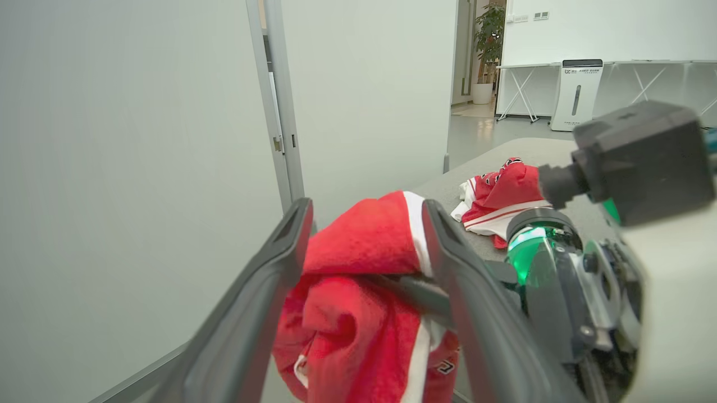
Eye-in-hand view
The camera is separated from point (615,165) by 0.076 m.
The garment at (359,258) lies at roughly 0.118 m from the camera.
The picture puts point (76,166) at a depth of 0.409 m.
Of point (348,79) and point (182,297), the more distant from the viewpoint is point (348,79).
